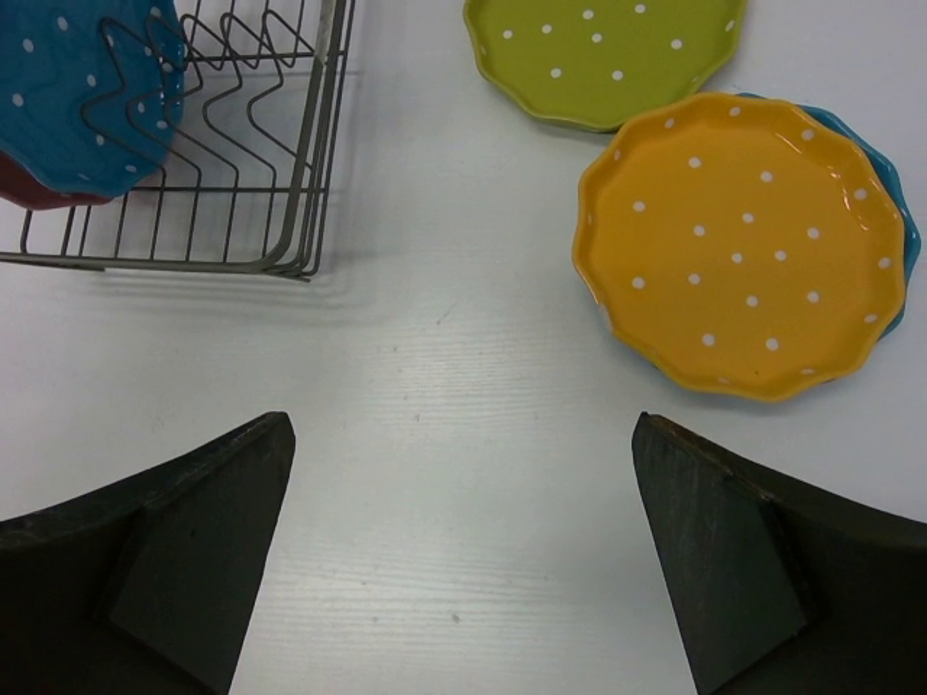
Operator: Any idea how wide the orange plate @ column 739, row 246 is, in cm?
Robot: 18.9 centimetres
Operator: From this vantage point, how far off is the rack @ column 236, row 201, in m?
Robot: 0.433 metres
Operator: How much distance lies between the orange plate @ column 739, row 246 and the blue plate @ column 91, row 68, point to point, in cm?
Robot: 42.9 centimetres
